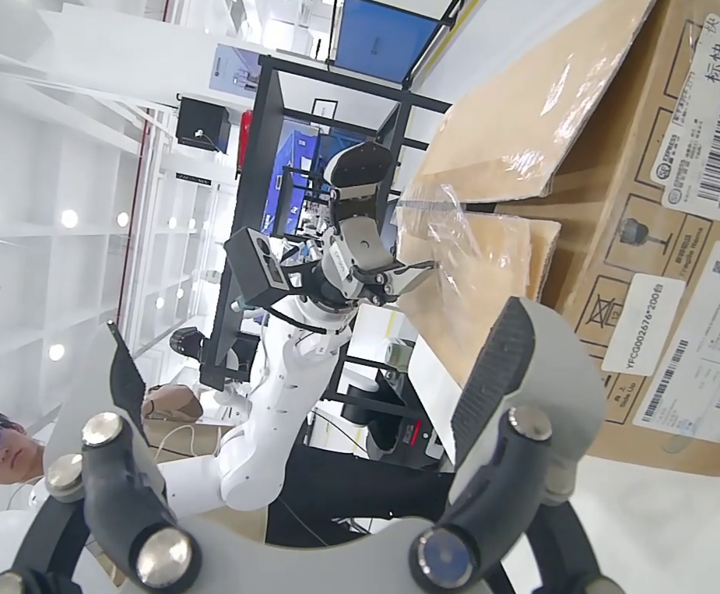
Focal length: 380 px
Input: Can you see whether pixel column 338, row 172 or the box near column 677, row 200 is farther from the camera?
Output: Pixel column 338, row 172 lies farther out.
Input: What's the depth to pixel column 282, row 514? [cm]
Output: About 95 cm from the camera.
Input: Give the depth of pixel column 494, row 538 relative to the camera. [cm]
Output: Roughly 6 cm from the viewpoint.
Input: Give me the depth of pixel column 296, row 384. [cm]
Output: 48 cm or so.
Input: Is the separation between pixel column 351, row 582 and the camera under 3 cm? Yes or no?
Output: No
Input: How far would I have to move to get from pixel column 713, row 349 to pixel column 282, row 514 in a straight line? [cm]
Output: Looks like 100 cm.
